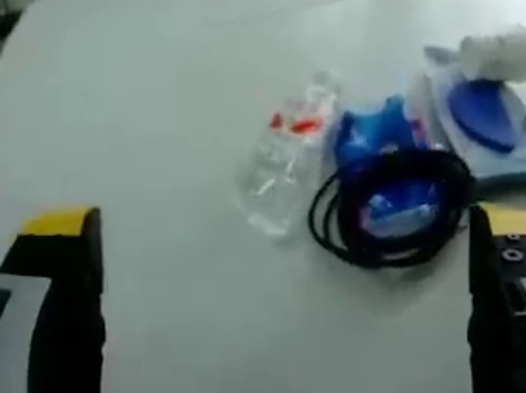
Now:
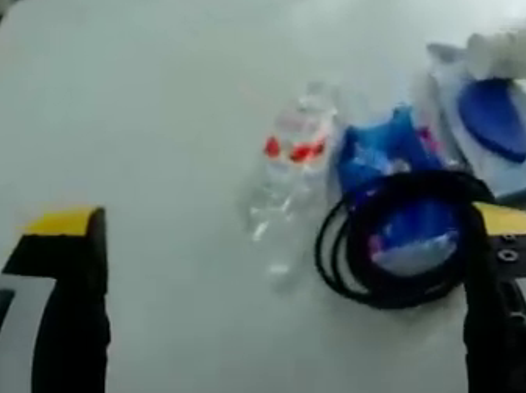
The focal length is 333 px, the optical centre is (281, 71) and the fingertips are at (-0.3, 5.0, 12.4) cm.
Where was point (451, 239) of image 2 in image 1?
[432, 209]
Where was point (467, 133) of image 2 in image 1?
[456, 125]
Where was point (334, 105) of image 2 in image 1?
[334, 93]
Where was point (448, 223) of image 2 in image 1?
[431, 197]
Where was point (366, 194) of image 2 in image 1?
[357, 169]
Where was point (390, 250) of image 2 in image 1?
[378, 218]
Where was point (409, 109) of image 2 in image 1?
[402, 101]
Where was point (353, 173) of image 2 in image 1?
[348, 152]
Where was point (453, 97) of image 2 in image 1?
[445, 94]
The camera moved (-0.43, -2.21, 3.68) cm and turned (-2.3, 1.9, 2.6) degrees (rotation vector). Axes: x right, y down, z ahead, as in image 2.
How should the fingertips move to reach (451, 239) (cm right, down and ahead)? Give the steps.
In image 1: (432, 209)
Lens distortion: too large to triangulate
Estimated depth: about 17.1 cm
Right of the camera: about 10.8 cm
Down from the camera: about 10.7 cm
From the fingertips = (right, down, depth) - fingertips = (10.8, 10.7, 17.1) - (-0.3, 5.0, 12.4) = (11.1, 5.7, 4.7) cm
Would closing now pinch that exact spot? no
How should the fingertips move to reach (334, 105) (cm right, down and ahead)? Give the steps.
In image 1: (334, 93)
Lens distortion: small
Without the rotation = (334, 93) rotated by (2.3, -1.9, -2.6) degrees = (323, 77)
Parallax in y = 77 - 105 = -28 px
Pixels from centre = 77 - 71 = 6 px
Depth = (focal length * move down - pixels from centre * move ahead) / parallax = (333 * (-2.21) - 6 * 3.68) / (-28) = (-735.93 - 22.08) / (-28) = -758.01 / (-28) = 27.1 cm
Right of the camera = (x - centre x) * depth / focal length = (334 - 281) * 27.1 / 333 = 4.3 cm
Down from the camera = (y - centre y) * depth / focal length = (105 - 71) * 27.1 / 333 = 2.8 cm
From the fingertips = (right, down, depth) - fingertips = (4.3, 2.8, 27.1) - (-0.3, 5.0, 12.4) = (4.6, -2.2, 14.7) cm
Would closing now pinch that exact spot? no
